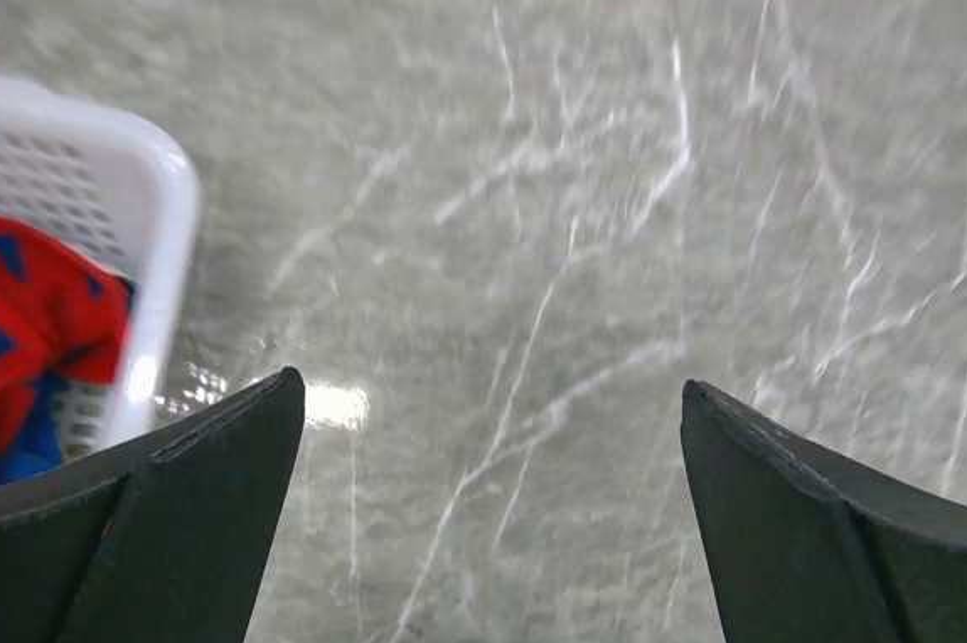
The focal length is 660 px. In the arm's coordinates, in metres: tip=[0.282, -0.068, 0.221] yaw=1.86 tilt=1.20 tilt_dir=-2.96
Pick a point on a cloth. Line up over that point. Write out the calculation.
Cloth: pixel (53, 308)
Going straight down, the gripper lands at: (399, 463)
Error right in the picture ≈ -0.160 m
Error up in the picture ≈ 0.059 m
Picture right, in the arm's axes = (cos(yaw), sin(yaw)) = (cos(1.86), sin(1.86)) = (-0.285, 0.958)
Picture up, in the arm's axes = (-sin(yaw), cos(yaw)) = (-0.958, -0.285)
Move = error right * picture right + error up * picture up = -0.160 * (-0.285, 0.958) + 0.059 * (-0.958, -0.285) = (-0.011, -0.170) m
New position = tip + move = (0.282, -0.068) + (-0.011, -0.170) = (0.271, -0.238) m
Length of the move = sqrt((-0.011)^2 + (-0.170)^2) = 0.170 m
Lined up to begin with (within 0.02 m)? 0.170 >= 0.02, so no
